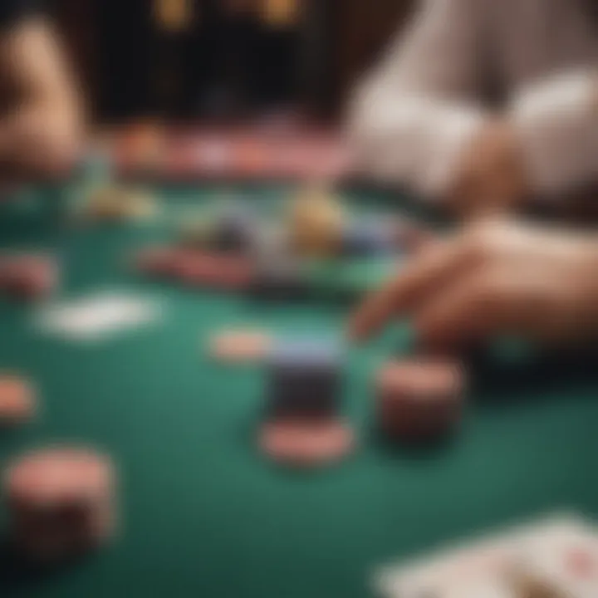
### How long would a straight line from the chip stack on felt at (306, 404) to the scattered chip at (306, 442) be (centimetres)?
5 cm

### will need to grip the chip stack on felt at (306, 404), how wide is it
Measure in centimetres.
3 cm

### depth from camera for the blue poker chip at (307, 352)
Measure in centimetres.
82 cm

